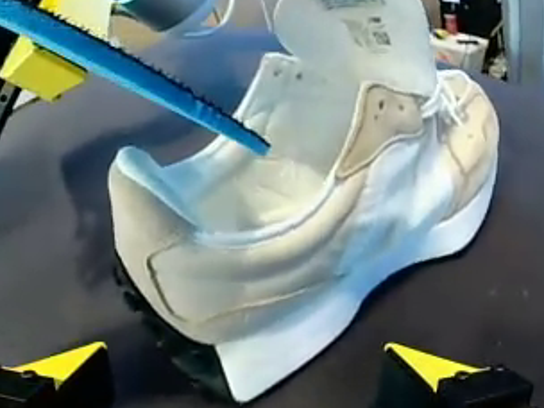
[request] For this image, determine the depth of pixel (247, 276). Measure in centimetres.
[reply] 14.3 cm
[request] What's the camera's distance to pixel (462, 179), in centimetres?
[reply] 19.9 cm
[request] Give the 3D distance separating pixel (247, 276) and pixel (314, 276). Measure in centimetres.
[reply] 3.1 cm
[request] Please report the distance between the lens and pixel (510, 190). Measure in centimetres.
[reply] 24.6 cm
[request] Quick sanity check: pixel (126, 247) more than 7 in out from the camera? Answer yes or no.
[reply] no
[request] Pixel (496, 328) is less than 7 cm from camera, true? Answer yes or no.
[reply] no
